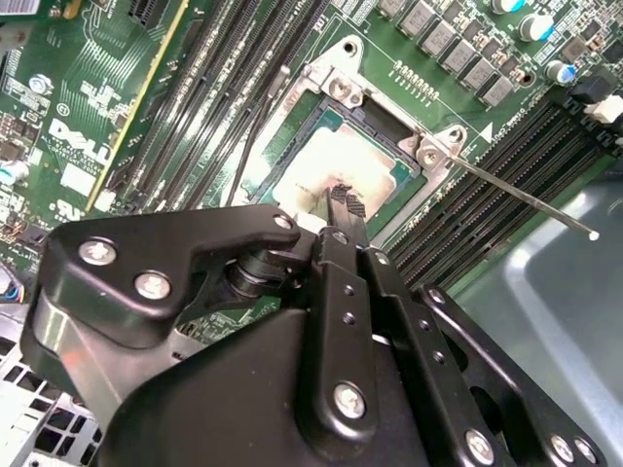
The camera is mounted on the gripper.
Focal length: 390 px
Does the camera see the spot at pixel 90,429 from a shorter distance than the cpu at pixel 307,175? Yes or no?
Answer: No.
